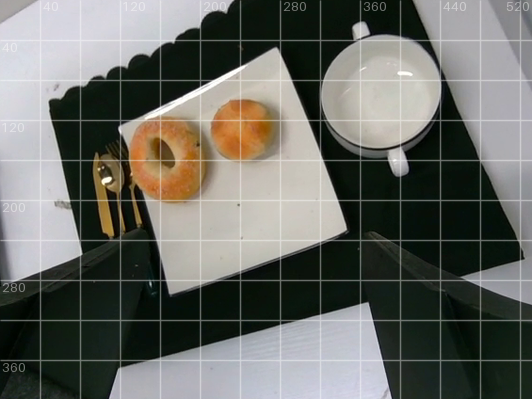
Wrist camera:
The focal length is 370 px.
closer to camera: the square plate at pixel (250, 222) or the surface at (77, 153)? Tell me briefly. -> That would be the square plate at pixel (250, 222).
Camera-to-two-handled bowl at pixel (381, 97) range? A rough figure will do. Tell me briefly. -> It's roughly 37cm from the lens.
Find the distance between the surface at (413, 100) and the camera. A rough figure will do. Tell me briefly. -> Its depth is about 35cm.
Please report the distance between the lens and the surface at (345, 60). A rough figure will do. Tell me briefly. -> 35cm or so.
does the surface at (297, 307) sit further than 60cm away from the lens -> no
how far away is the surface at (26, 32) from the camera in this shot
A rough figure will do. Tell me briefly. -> I'd say 54cm.
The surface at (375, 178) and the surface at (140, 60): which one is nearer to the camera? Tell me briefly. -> Looks like the surface at (375, 178).
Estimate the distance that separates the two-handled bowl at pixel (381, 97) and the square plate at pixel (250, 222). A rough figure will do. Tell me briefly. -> Estimated: 19cm.
